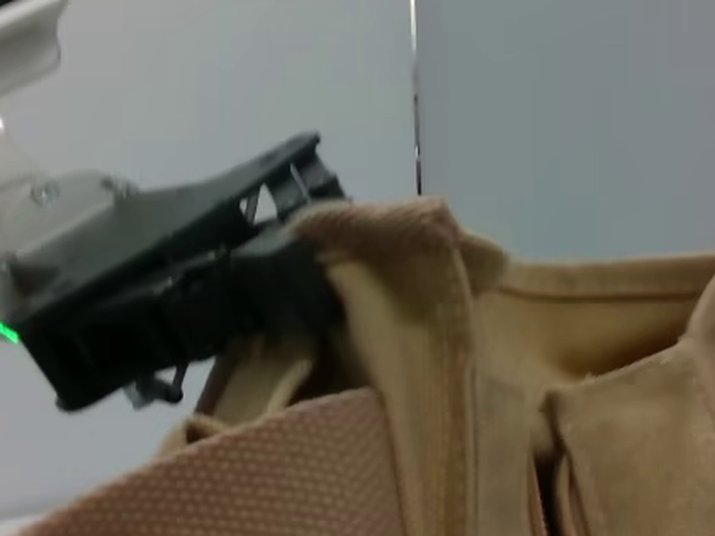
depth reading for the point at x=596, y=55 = 28.6 inches
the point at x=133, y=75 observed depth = 32.3 inches
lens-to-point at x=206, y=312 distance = 7.5 inches
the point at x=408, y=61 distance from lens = 36.5 inches
